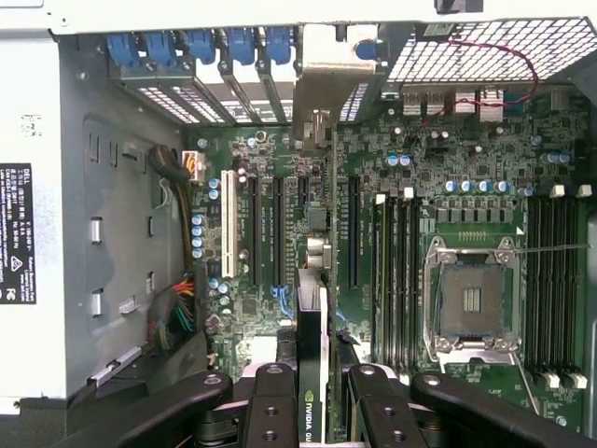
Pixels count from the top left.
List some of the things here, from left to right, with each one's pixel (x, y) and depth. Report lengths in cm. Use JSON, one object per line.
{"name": "blue plastic clip", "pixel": [122, 48], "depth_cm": 18.4}
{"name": "blue plastic clip", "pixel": [160, 45], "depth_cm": 18.2}
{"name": "multicolored cable bundle", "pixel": [171, 315], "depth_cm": 25.5}
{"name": "blue plastic clip", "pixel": [201, 46], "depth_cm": 18.3}
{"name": "white pci slot", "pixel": [229, 198], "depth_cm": 29.4}
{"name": "blue plastic clip", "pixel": [241, 43], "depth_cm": 18.0}
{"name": "black ram slot", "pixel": [255, 212], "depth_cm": 29.9}
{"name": "blue plastic clip", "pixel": [278, 45], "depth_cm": 18.1}
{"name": "black ram slot", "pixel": [278, 183], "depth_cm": 29.8}
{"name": "black ram slot", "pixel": [303, 189], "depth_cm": 29.7}
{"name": "black ram slot", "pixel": [354, 182], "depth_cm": 29.8}
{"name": "black ram slot", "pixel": [377, 212], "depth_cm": 29.9}
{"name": "black ram slot", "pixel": [388, 260], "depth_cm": 30.0}
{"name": "black ram slot", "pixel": [400, 334], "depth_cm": 30.1}
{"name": "black ram slot", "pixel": [413, 245], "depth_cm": 29.9}
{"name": "green motherboard", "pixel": [460, 240], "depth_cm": 29.7}
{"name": "black ram slot", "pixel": [551, 295], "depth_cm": 29.3}

